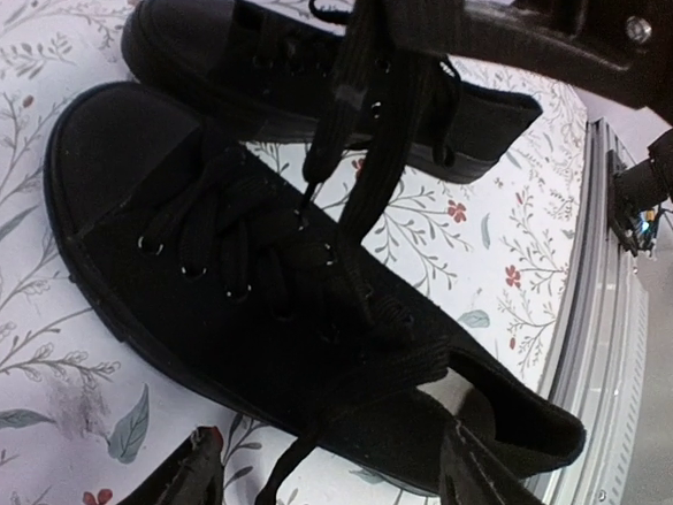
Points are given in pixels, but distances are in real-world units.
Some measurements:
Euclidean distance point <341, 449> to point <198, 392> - 2.2in
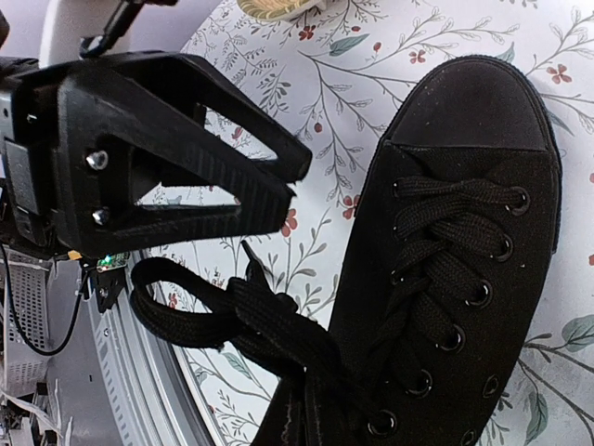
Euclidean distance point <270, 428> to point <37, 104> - 4.5in
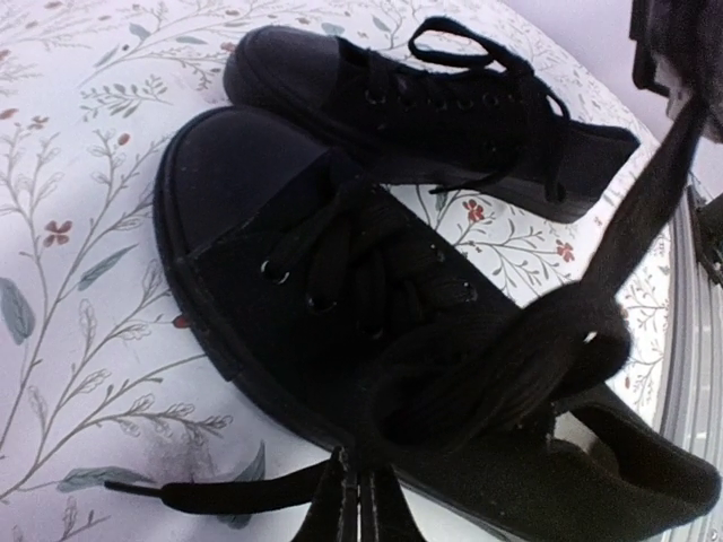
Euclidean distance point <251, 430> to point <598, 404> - 4.6in
